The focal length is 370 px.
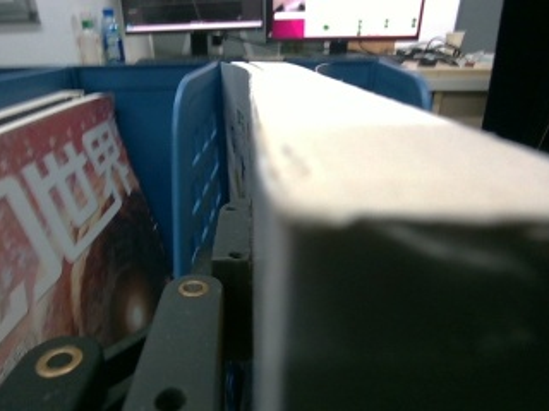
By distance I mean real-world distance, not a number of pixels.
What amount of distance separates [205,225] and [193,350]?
0.106 meters

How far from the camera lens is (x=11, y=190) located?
0.116 m

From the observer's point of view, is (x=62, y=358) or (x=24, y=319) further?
(x=24, y=319)

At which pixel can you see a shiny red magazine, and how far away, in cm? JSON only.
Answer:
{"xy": [9, 223], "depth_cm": 11.3}

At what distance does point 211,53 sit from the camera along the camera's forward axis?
170.7 centimetres

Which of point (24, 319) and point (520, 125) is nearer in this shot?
point (24, 319)

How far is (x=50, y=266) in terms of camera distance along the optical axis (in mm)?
128

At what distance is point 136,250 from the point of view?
0.196m

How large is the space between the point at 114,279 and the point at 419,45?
1707mm

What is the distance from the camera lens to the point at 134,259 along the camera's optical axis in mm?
192

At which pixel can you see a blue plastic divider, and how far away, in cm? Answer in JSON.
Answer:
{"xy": [198, 161], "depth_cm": 15.1}

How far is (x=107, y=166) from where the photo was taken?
18.1 centimetres

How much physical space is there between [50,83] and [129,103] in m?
0.040

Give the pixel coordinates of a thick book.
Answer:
[404,223]

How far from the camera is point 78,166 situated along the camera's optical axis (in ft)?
0.509

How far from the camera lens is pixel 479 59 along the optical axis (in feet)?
4.675

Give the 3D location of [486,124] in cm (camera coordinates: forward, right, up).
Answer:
(102.0, 56.0, 21.6)

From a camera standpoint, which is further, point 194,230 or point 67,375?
point 194,230

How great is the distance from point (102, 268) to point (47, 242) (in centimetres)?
3.5

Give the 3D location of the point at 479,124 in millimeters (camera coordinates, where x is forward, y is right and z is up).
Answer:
(1297, 689, 275)
